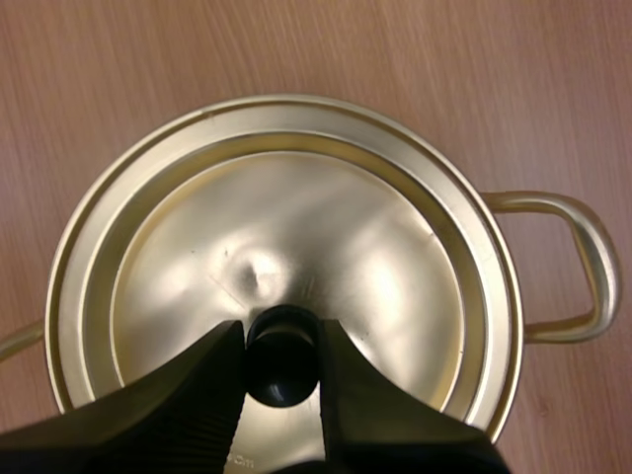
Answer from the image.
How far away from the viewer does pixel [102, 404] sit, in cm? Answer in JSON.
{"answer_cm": 6.9}

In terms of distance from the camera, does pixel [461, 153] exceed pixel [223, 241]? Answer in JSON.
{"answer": true}

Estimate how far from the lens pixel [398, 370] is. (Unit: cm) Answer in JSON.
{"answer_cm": 14.7}

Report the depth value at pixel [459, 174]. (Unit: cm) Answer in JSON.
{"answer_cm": 13.8}

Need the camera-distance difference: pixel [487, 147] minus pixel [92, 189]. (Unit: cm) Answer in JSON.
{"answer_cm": 6.2}

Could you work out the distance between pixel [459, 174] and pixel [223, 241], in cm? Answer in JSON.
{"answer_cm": 9.2}

